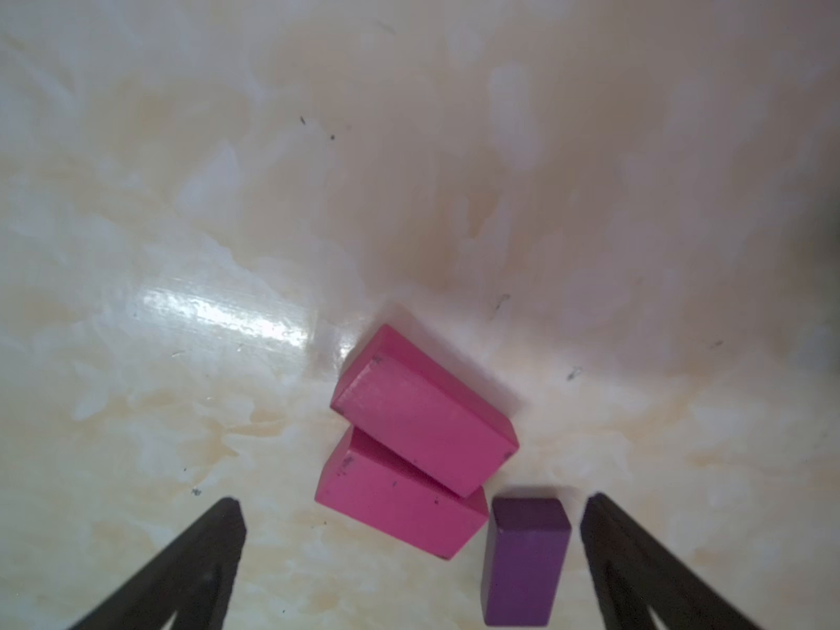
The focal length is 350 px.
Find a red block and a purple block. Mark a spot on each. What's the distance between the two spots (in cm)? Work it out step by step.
Red block: at (370, 484), depth ≈ 12.7 cm
Purple block: at (528, 526), depth ≈ 13.9 cm
Offset in the image plane ≈ 6.4 cm
Depth offset = 13.9 - 12.7 = 1.2 cm
Total distance = sqrt(offset in the image plane^2 + depth offset^2) = sqrt(6.4^2 + 1.2^2) = 6.5 cm
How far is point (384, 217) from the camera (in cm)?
10.6
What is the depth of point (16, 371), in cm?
12.7
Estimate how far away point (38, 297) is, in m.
0.116
